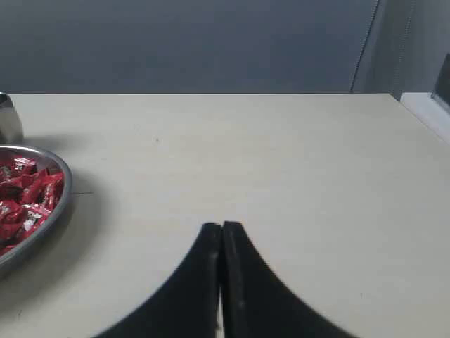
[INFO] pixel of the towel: no towel in this image
